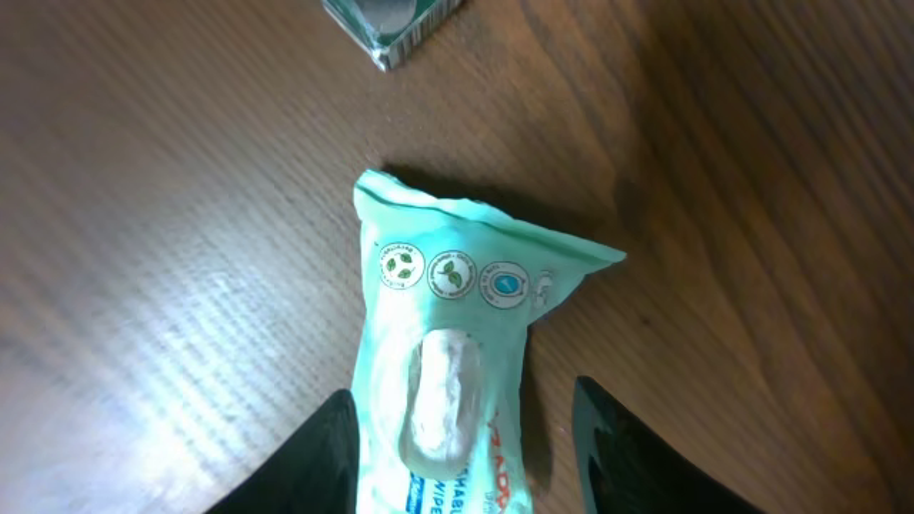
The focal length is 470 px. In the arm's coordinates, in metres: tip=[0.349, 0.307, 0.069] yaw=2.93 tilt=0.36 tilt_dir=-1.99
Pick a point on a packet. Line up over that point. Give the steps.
Packet: pixel (467, 270)
Going straight down, the gripper lands at: (444, 376)
Offset right in the image ≈ 0.007 m
Offset up in the image ≈ 0.027 m
Image right, in the arm's axes = (cos(yaw), sin(yaw)) = (cos(2.93), sin(2.93)) = (-0.978, 0.210)
Image up, in the arm's axes = (-sin(yaw), cos(yaw)) = (-0.210, -0.978)
Move = offset right · image right + offset up · image up = 0.007 · (-0.978, 0.210) + 0.027 · (-0.210, -0.978) = (-0.013, -0.025) m
Target = tip + move = (0.349, 0.307) + (-0.013, -0.025) = (0.336, 0.282) m
Length of the move = √((-0.013)² + (-0.025)²) = 0.028 m
Lined up to begin with (within 0.02 m)? 0.028 ≥ 0.02, so no
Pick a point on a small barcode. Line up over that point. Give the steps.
Small barcode: pixel (410, 37)
Going straight down, the gripper lands at: (444, 376)
Offset right in the image ≈ -0.009 m
Offset up in the image ≈ 0.096 m
Image right, in the arm's axes = (cos(yaw), sin(yaw)) = (cos(2.93), sin(2.93)) = (-0.978, 0.210)
Image up, in the arm's axes = (-sin(yaw), cos(yaw)) = (-0.210, -0.978)
Move = offset right · image right + offset up · image up = -0.009 · (-0.978, 0.210) + 0.096 · (-0.210, -0.978) = (-0.011, -0.096) m
Target = tip + move = (0.349, 0.307) + (-0.011, -0.096) = (0.338, 0.211) m
Length of the move = √((-0.011)² + (-0.096)²) = 0.097 m
Lined up to begin with (within 0.02 m)? 0.097 ≥ 0.02, so no
